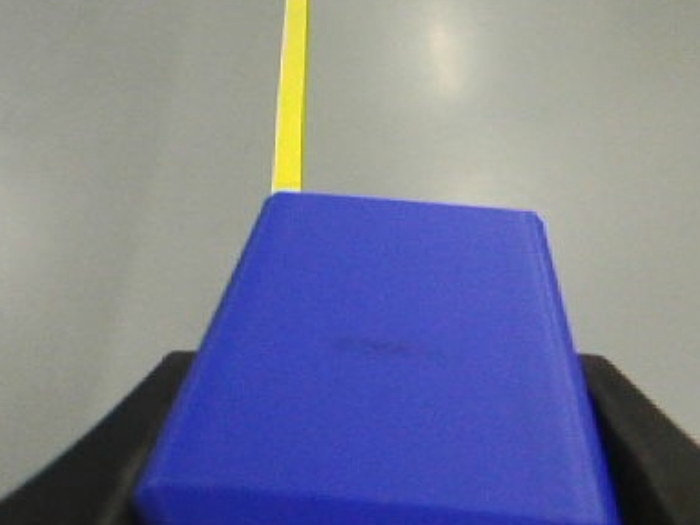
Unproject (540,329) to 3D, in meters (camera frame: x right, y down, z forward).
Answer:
(0.023, 0.008, 0.110)

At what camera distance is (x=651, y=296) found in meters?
1.535

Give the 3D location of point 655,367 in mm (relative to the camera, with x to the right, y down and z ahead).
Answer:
(481, 165, 1424)

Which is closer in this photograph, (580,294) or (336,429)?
(336,429)

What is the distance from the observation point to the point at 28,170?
1.778 m

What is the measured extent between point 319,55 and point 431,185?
0.539 metres

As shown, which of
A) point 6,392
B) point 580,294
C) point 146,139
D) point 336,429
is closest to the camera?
point 336,429

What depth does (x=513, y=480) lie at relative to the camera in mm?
88

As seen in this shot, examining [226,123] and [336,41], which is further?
[336,41]

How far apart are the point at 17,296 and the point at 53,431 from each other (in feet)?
0.972

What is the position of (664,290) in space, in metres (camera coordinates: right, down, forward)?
(0.541, 0.048, 1.542)

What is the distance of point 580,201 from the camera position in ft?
5.638

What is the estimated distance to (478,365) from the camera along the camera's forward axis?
10.4 cm

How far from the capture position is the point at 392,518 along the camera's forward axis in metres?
0.084

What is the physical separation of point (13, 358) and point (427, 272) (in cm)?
142.6

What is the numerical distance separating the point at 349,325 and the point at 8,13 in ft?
7.769

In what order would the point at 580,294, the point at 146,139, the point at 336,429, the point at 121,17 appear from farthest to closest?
the point at 121,17 → the point at 146,139 → the point at 580,294 → the point at 336,429

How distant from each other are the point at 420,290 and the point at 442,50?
2.084 m

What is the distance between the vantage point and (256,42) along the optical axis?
84.34 inches

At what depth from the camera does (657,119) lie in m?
1.918

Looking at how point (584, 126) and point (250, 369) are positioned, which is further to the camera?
point (584, 126)

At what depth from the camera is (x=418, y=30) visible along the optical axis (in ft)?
7.212

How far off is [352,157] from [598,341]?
2.074 feet
